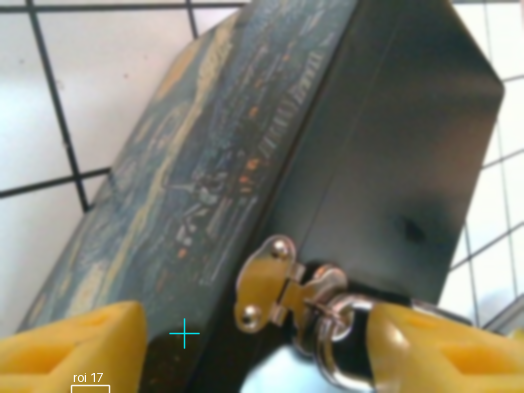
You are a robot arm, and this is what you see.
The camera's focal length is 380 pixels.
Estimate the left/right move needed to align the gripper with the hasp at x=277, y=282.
right: 0.5 centimeters
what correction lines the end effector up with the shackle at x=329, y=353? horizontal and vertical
right: 1.8 centimeters and down: 0.7 centimeters
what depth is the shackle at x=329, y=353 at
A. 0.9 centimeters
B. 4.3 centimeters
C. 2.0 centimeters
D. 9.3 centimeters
D
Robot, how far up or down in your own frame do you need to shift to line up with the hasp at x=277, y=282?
up: 1.1 centimeters
